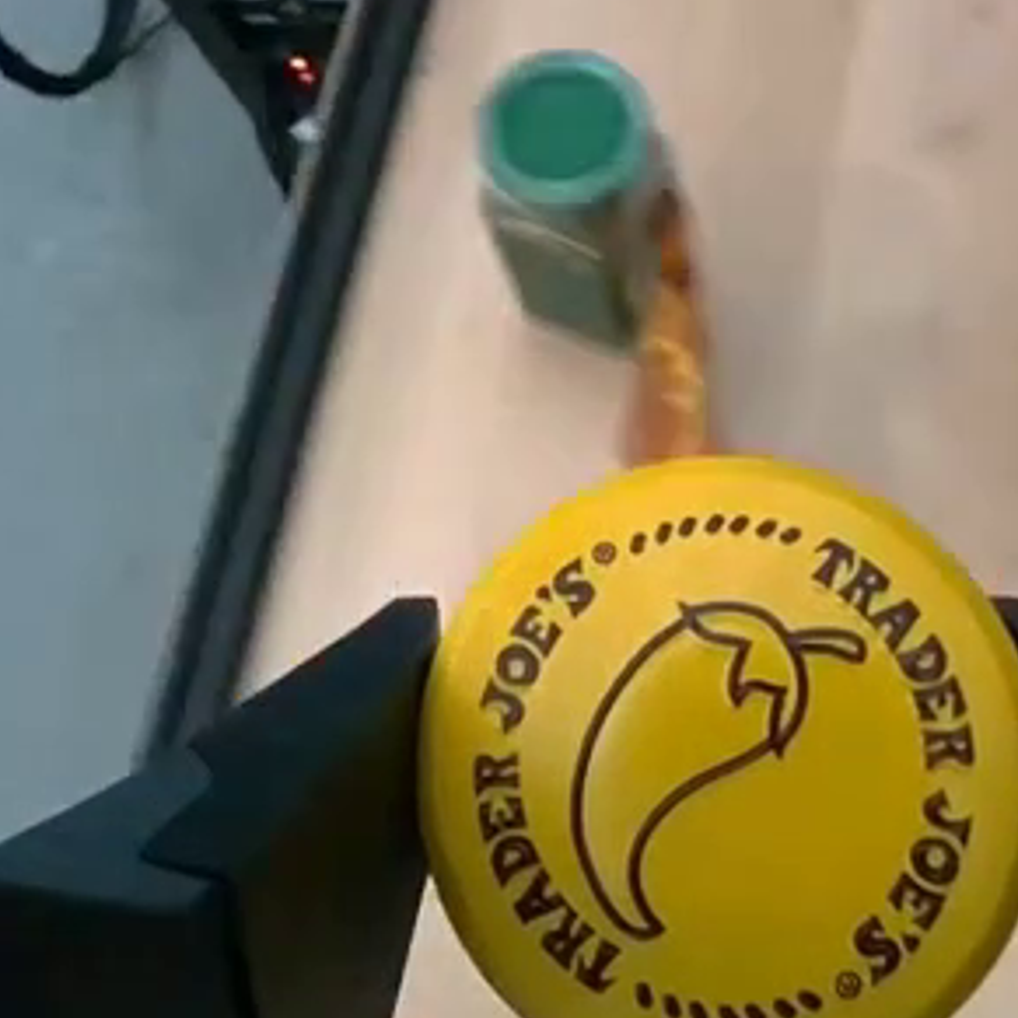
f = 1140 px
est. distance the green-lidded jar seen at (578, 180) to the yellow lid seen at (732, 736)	8.9 inches
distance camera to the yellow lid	3.2 inches
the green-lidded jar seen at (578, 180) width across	1.8 inches
